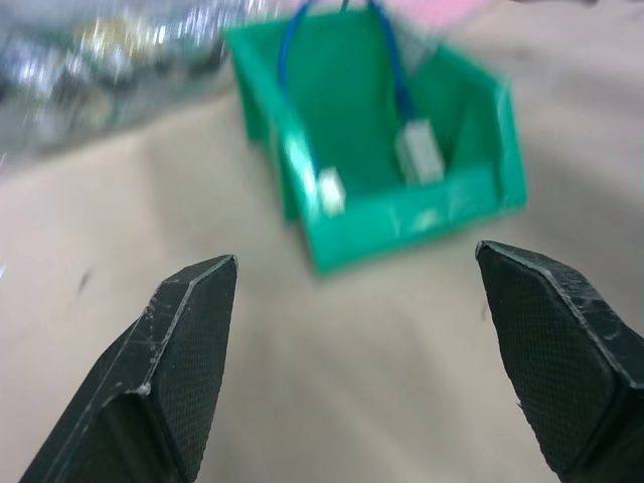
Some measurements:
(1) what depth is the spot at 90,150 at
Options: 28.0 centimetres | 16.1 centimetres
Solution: 28.0 centimetres
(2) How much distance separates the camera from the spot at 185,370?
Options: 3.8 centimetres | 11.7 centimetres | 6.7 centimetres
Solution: 6.7 centimetres
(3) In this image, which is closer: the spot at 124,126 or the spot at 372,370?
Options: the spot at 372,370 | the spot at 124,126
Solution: the spot at 372,370
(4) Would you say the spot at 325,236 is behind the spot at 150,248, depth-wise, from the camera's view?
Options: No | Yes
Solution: No
